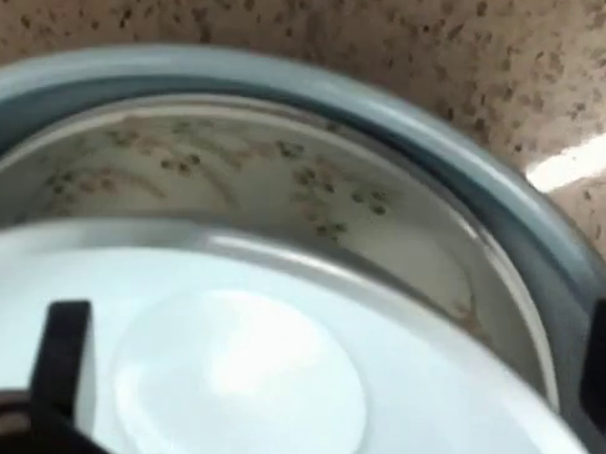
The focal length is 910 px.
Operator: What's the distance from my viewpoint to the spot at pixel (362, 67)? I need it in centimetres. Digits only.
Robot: 27.0
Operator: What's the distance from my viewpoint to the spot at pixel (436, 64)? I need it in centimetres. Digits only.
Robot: 26.8
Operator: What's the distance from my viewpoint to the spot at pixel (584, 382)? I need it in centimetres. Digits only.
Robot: 17.0
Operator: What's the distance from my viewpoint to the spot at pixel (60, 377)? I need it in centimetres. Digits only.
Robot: 12.5
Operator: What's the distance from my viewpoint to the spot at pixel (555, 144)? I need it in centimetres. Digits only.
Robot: 27.2
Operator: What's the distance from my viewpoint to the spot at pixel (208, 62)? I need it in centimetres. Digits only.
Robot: 18.2
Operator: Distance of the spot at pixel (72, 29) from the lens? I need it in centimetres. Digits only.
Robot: 27.5
